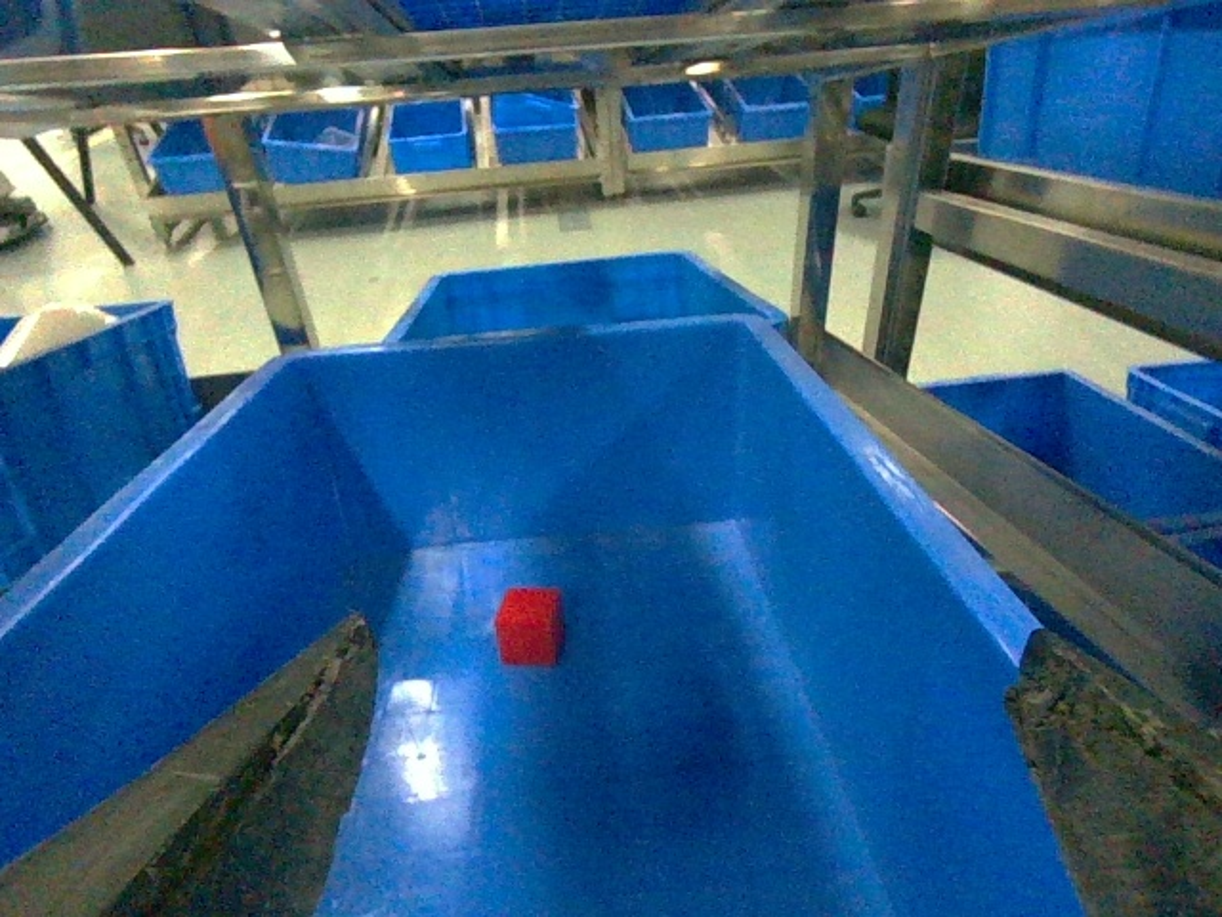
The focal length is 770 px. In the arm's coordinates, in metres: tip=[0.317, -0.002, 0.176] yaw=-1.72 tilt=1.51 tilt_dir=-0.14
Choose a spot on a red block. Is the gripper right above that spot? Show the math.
Red block: at (529, 627)
Spot straight below the gripper: below the picture
Error right in the picture ~ -0.091 m
Error up in the picture ~ 0.270 m
Picture right, in the arm's axes = (cos(yaw), sin(yaw)) = (cos(-1.72), sin(-1.72)) = (-0.149, -0.989)
Picture up, in the arm's axes = (-sin(yaw), cos(yaw)) = (0.989, -0.149)
Move = error right * picture right + error up * picture up = -0.091 * (-0.149, -0.989) + 0.270 * (0.989, -0.149) = (0.281, 0.050) m
New position = tip + move = (0.317, -0.002) + (0.281, 0.050) = (0.598, 0.048) m
Length of the move = sqrt(0.281**2 + 0.050**2) = 0.285 m
Lined up (within 0.02 m)? 0.285 >= 0.02, so no
